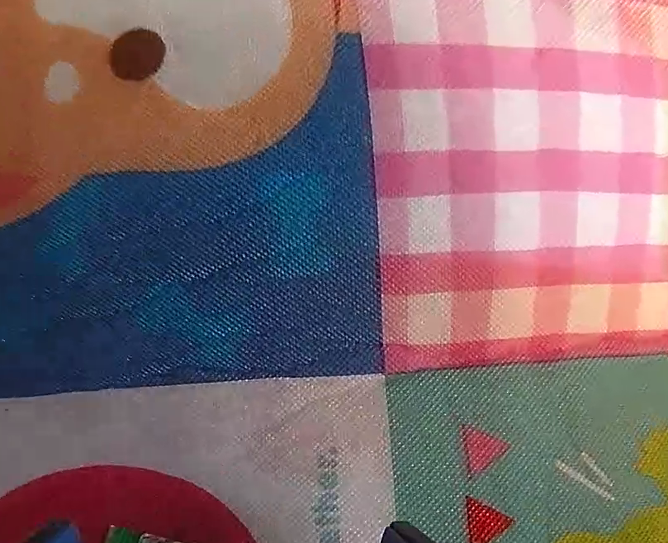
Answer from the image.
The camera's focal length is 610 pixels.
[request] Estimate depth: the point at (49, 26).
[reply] The camera sees the point at (49, 26) at a depth of 16.8 centimetres.
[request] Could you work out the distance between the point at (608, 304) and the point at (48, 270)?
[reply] A string stretched from the point at (608, 304) to the point at (48, 270) would measure 18.7 centimetres.
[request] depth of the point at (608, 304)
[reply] In this image, the depth of the point at (608, 304) is roughly 20.0 centimetres.
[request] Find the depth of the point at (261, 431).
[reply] Looking through the camera, the point at (261, 431) is about 19.1 centimetres away.
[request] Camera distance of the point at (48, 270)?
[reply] The z-distance from the camera to the point at (48, 270) is 18.5 centimetres.
